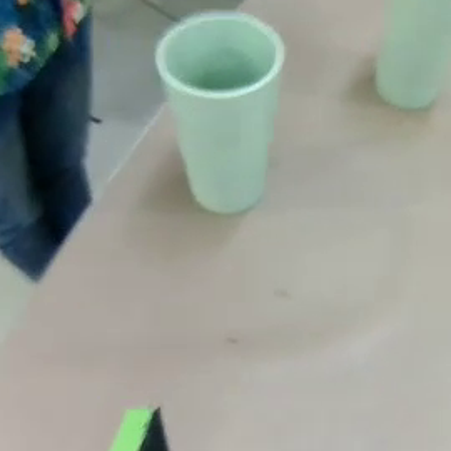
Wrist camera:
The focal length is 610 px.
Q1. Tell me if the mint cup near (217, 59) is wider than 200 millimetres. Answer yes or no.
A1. no

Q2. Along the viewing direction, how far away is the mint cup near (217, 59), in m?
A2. 0.453

